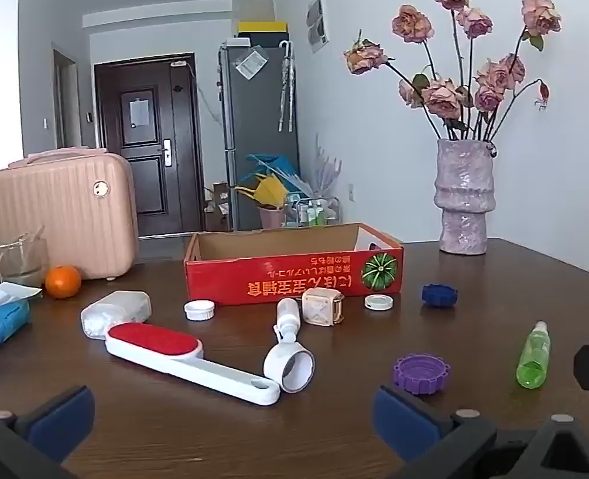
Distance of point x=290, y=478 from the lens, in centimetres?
28.0 cm

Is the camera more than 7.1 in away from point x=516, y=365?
yes

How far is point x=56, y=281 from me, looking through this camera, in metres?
0.654 m

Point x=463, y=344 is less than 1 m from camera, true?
yes

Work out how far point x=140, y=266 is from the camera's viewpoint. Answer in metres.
0.853 m

